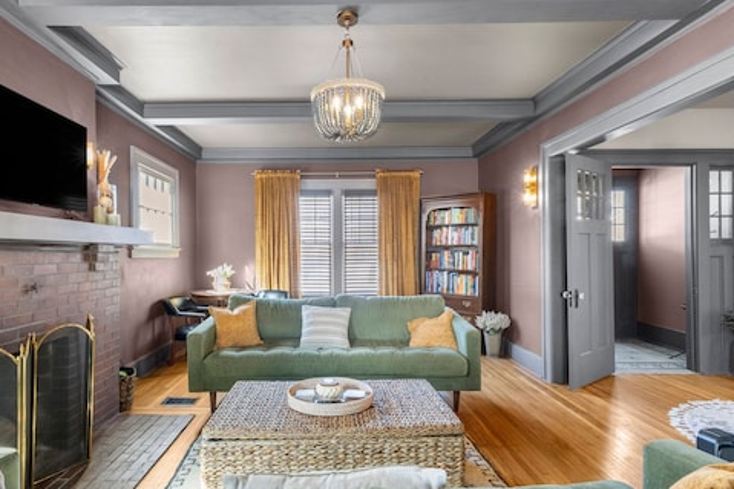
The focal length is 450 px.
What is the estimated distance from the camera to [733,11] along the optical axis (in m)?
2.57

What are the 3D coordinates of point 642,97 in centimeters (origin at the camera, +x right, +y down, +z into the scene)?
(184, -99, 322)

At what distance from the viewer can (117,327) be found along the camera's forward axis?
3.33 metres

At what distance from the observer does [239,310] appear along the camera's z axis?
3764mm

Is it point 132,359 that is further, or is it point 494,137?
point 494,137

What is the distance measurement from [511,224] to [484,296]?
911mm

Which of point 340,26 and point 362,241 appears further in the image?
point 362,241

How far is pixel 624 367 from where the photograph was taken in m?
5.14

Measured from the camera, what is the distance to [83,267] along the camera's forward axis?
114 inches

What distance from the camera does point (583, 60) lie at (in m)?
3.66

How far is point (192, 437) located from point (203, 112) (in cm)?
298

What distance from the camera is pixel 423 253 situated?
248 inches

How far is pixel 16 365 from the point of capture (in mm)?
2092

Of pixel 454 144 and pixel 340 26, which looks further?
pixel 454 144

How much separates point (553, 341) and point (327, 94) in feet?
10.7

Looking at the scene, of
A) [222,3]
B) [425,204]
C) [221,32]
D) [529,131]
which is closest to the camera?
[222,3]

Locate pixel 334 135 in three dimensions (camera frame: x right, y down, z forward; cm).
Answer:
(-21, -68, 282)

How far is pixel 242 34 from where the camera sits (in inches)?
116

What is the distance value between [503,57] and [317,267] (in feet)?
12.3

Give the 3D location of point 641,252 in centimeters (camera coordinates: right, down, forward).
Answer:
(382, 11, 668)

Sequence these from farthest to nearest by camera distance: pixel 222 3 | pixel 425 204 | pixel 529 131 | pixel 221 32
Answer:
pixel 425 204 > pixel 529 131 > pixel 221 32 > pixel 222 3

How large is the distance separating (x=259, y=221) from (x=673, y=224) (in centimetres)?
543

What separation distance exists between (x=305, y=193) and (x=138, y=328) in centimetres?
291
